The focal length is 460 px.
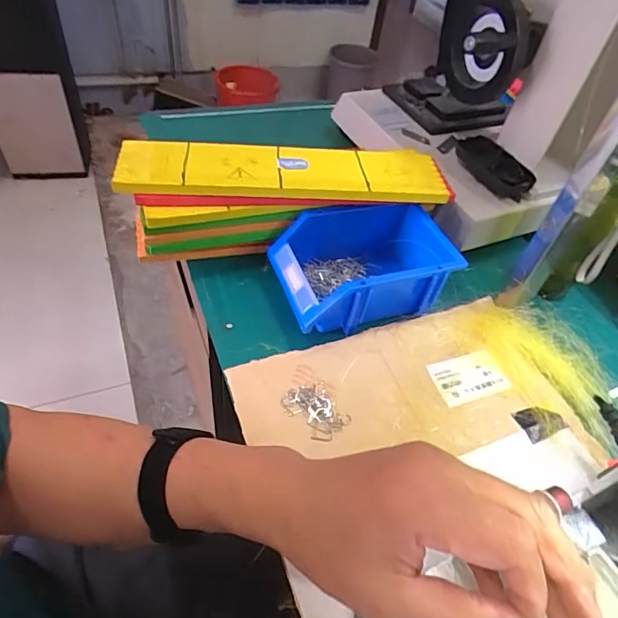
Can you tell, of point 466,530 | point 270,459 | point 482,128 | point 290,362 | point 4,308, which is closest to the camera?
point 466,530

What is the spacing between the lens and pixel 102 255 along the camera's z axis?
66.67 inches

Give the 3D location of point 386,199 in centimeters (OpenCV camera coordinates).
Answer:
(8.7, -12.3, 52.3)

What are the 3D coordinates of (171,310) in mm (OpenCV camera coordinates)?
(-473, 3, 1594)

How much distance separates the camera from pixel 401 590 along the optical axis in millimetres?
209

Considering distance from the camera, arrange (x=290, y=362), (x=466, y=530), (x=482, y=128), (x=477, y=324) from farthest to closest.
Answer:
(x=482, y=128) → (x=477, y=324) → (x=290, y=362) → (x=466, y=530)

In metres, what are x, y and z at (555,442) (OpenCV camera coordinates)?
(0.233, 0.127, 0.440)

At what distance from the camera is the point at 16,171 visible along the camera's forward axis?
6.436 feet

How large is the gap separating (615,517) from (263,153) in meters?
0.470

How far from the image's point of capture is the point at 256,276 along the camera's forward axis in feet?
1.834

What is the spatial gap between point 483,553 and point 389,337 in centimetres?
32.0

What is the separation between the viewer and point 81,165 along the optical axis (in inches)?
80.96

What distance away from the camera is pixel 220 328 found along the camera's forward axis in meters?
0.503

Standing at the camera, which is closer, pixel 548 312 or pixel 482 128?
pixel 548 312

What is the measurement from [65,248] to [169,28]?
4.908 ft

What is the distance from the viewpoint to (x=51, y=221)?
6.031ft

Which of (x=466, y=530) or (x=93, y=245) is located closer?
(x=466, y=530)

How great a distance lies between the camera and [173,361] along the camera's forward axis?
1.448m

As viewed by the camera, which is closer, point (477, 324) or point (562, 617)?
point (562, 617)

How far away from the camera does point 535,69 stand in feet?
1.834

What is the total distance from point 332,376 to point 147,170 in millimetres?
293

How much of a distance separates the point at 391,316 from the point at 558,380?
0.608 feet

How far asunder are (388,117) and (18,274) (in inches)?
58.47
